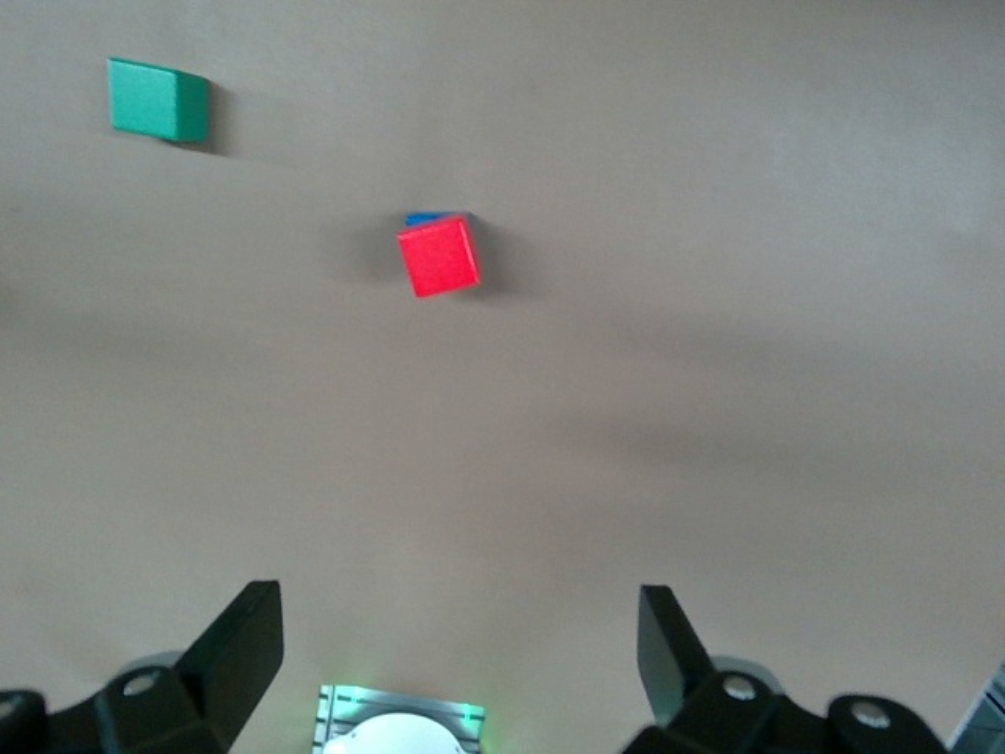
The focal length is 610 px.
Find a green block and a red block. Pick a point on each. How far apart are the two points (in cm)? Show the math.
Green block: pixel (154, 101), depth ≈ 44.9 cm
Red block: pixel (437, 250), depth ≈ 44.3 cm
Offset across the image ≈ 24.0 cm
Depth offset = 44.9 − 44.3 = 0.6 cm
Total distance = √(offset across the image² + depth offset²) = √(24.0² + 0.6²) = 24.0 cm
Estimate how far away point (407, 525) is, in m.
0.633
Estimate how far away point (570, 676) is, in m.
0.706
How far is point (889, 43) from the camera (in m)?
0.489
